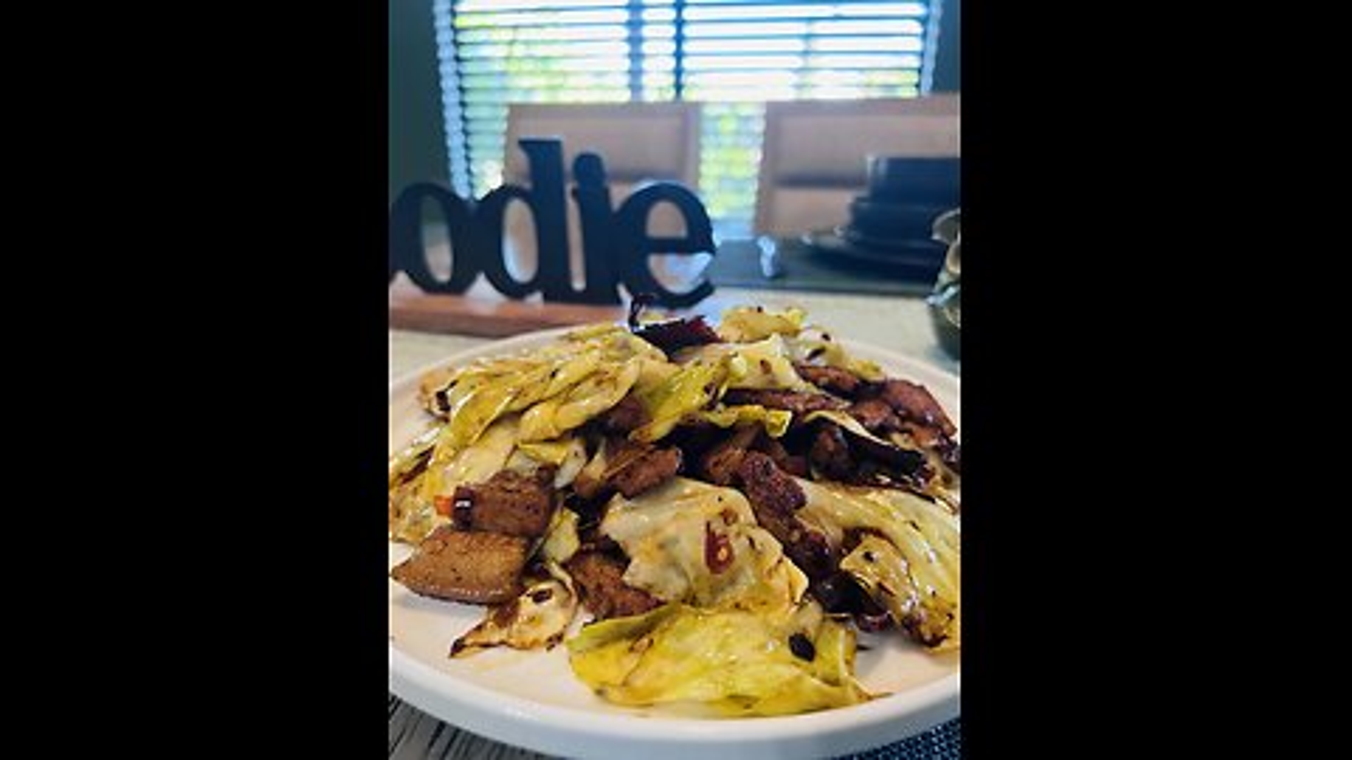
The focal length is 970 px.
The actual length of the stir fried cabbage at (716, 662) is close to 9.2 cm.
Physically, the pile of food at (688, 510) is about 21.6 cm in length.
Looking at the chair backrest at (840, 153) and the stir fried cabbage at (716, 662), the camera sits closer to the stir fried cabbage.
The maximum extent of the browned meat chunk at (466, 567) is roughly 4.9 cm.
